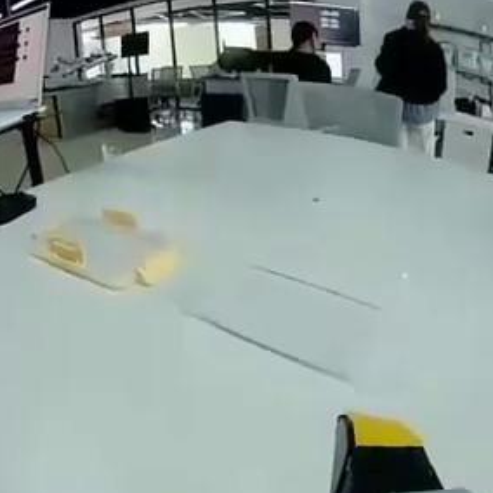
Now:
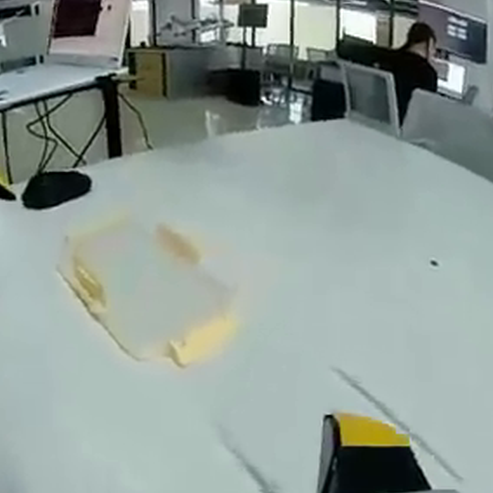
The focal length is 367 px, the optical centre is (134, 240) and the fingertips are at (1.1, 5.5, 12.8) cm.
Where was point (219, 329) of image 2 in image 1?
[168, 258]
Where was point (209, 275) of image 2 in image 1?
[149, 233]
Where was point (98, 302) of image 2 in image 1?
[76, 262]
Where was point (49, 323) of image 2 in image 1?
[41, 286]
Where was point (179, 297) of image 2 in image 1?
[133, 248]
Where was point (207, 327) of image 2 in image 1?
[159, 256]
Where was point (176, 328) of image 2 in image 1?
[138, 261]
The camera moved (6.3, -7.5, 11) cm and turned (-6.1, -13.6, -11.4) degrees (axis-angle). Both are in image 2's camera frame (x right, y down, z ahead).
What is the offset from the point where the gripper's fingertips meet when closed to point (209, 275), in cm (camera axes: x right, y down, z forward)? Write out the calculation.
Match in image 1: (149, 233)
Lens distortion: small
Without the rotation = (149, 233) rotated by (6.1, 13.6, 11.4) degrees = (244, 205)
Parallax in y = 205 - 275 = -70 px
Pixels from centre = 205 - 240 = -35 px
Depth = (focal length * move down - pixels from centre * move ahead) / parallax = (367 * (-7.5) - (-35) * 11) / (-70) = (-2752.5 - (-385)) / (-70) = -2367.5 / (-70) = 33.8 cm
Right of the camera = (x - centre x) * depth / focal length = (209 - 134) * 33.8 / 367 = 6.9 cm
Down from the camera = (y - centre y) * depth / focal length = (275 - 240) * 33.8 / 367 = 3.2 cm
From the fingertips = (right, down, depth) - fingertips = (6.9, 3.2, 33.8) - (1.1, 5.5, 12.8) = (5.8, -2.3, 21.0) cm
If I closed now, would that point be between the fingertips? no
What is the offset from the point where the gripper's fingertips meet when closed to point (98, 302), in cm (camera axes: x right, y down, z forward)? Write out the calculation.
Match in image 1: (76, 262)
Lens distortion: small
Without the rotation = (76, 262) rotated by (6.1, 13.6, 11.4) degrees = (164, 220)
Parallax in y = 220 - 302 = -82 px
Pixels from centre = 220 - 240 = -20 px
Depth = (focal length * move down - pixels from centre * move ahead) / parallax = (367 * (-7.5) - (-20) * 11) / (-82) = (-2752.5 - (-220)) / (-82) = -2532.5 / (-82) = 30.9 cm
Right of the camera: about -3.1 cm
Down from the camera: about 5.4 cm
From the fingertips = (right, down, depth) - fingertips = (-3.1, 5.4, 30.9) - (1.1, 5.5, 12.8) = (-4.2, -0.1, 18.1) cm
If I closed now, would that point be between the fingertips? no
